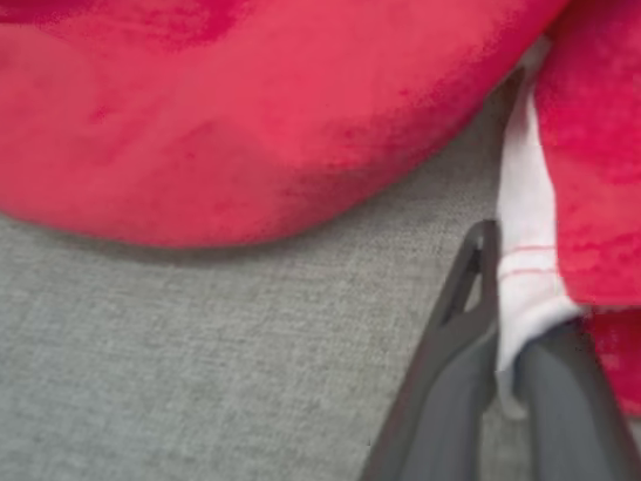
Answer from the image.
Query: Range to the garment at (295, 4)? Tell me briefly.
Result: Estimated at 16.6cm.
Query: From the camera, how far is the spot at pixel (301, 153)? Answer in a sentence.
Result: It's about 11.4cm away.
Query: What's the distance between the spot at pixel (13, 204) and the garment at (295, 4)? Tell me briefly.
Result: approx 8.5cm
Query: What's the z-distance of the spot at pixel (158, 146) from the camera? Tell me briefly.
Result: Maybe 13.5cm.
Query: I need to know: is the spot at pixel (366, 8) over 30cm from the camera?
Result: No.
